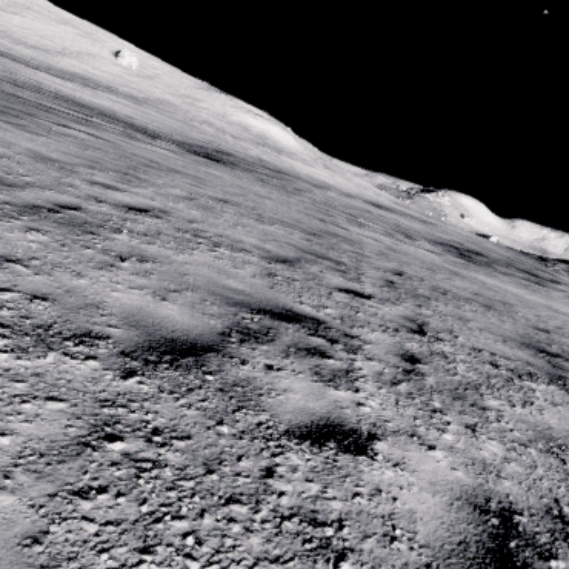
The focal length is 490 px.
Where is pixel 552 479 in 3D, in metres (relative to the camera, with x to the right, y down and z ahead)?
(1.95, 1.39, 3.82)

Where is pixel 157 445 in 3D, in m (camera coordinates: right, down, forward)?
(-0.60, 0.74, 2.38)

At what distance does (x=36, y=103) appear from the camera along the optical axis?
1545 cm

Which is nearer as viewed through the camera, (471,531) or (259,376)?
(471,531)

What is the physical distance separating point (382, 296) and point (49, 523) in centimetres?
638

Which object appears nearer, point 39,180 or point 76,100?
point 39,180

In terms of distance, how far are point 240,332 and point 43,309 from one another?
59.8 inches

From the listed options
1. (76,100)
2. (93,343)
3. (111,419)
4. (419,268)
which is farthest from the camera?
(76,100)

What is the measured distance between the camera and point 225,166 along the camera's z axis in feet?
68.5

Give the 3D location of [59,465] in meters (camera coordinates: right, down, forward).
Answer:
(-0.91, 0.71, 2.02)

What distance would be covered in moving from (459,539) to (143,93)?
6444 centimetres

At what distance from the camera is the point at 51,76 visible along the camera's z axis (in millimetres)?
35423

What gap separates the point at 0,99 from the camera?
42.4 feet

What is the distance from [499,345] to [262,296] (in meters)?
4.23

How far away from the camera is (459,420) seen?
416 centimetres

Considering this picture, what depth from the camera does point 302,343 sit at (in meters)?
4.38

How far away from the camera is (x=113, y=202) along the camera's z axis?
6608mm

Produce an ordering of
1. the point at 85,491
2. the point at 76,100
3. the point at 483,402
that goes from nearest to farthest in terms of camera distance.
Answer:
1. the point at 85,491
2. the point at 483,402
3. the point at 76,100

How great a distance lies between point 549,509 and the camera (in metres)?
3.36

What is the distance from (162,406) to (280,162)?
51744 millimetres

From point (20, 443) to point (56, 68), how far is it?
2117 inches

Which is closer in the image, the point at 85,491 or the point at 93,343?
the point at 85,491

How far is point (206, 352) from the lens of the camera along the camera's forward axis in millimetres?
3476
